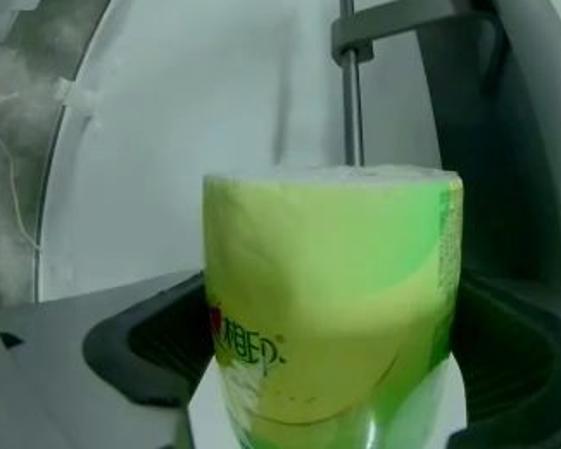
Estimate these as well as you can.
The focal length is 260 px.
From the viewpoint of this photo, the point at <156, 168> is 0.322 m away.
The camera depth at the point at <111, 106> is 0.453 m.
Subtracting the depth of the point at <380, 368> from that of the point at <213, 164> gives 0.199 m.
Of the point at <385, 59> and the point at <504, 90>, the more remote from the camera is the point at <385, 59>.
Along the camera's viewing axis, the point at <418, 107> is 0.150 m out.
The point at <418, 107> lies at a distance from the point at <385, 59> of about 0.052 m.
